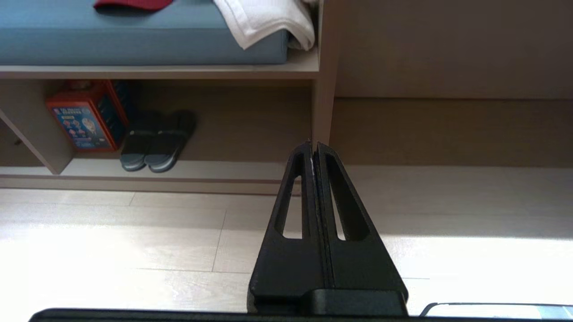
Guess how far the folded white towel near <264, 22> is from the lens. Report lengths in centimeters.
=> 56.2 cm.
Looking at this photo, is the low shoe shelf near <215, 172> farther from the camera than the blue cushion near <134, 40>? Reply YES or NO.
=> YES
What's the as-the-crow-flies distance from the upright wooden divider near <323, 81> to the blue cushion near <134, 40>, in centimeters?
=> ~40.3 cm
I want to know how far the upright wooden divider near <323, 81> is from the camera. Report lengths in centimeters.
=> About 62.4 cm from the camera.
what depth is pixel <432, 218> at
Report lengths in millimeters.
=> Approximately 853 mm.
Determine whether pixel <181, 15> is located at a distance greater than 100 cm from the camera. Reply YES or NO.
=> NO
